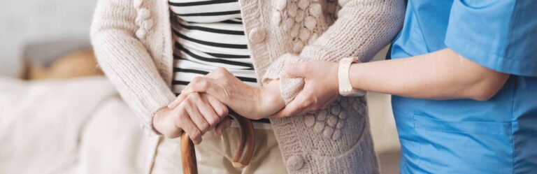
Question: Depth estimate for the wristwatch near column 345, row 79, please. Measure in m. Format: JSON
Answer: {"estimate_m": 1.37}

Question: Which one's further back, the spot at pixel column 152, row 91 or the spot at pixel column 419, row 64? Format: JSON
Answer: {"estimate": "spot at pixel column 152, row 91"}

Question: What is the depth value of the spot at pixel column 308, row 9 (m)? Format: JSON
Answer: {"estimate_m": 1.51}

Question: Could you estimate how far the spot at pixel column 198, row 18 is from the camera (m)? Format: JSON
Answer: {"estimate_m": 1.54}

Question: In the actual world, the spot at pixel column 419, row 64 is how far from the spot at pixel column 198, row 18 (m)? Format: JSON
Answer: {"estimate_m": 0.42}

